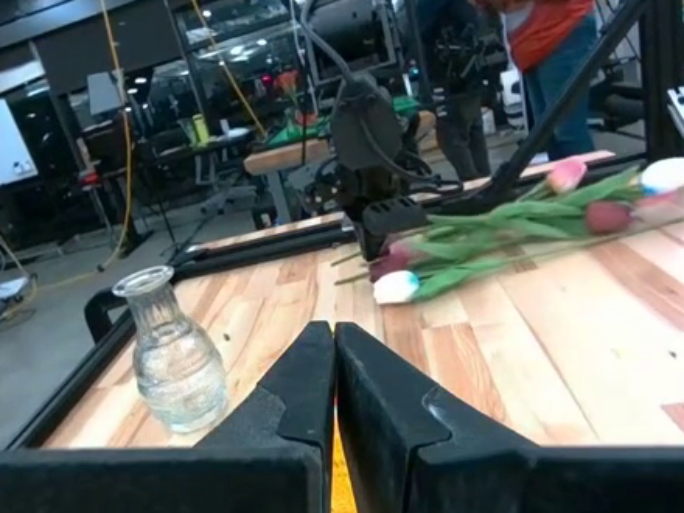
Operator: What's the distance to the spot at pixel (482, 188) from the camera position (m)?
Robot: I'd say 0.754 metres.
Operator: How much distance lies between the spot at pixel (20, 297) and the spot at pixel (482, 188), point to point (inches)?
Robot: I get 174.9 inches.
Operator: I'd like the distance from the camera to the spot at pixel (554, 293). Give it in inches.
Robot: Roughly 19.4 inches.
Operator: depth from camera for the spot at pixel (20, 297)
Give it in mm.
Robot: Looks like 4033 millimetres.
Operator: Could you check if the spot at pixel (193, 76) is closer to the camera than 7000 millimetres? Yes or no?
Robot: yes
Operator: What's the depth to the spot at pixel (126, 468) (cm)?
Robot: The depth is 3.4 centimetres.
